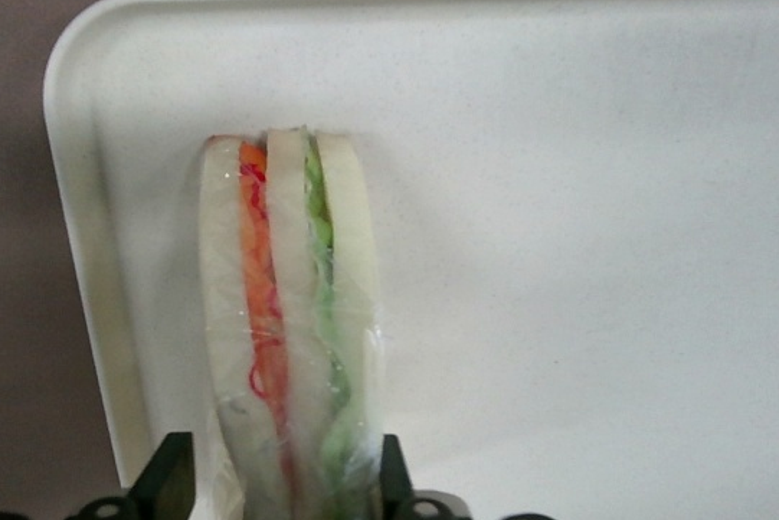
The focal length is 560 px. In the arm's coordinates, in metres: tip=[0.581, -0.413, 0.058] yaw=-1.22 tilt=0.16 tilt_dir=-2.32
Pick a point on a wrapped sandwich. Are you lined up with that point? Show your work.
Wrapped sandwich: pixel (287, 359)
Where the gripper would land: (285, 458)
Error right in the image ~ 0.002 m
Error up in the image ~ 0.040 m
Image right, in the arm's axes = (cos(yaw), sin(yaw)) = (cos(-1.22), sin(-1.22)) = (0.344, -0.939)
Image up, in the arm's axes = (-sin(yaw), cos(yaw)) = (0.939, 0.344)
Move = error right * image right + error up * image up = 0.002 * (0.344, -0.939) + 0.040 * (0.939, 0.344) = (0.038, 0.012) m
Target = tip + move = (0.581, -0.413) + (0.038, 0.012) = (0.619, -0.401) m
Distance to move = sqrt(0.038**2 + 0.012**2) = 0.040 m
Lined up (within 0.02 m)? 0.040 >= 0.02, so no
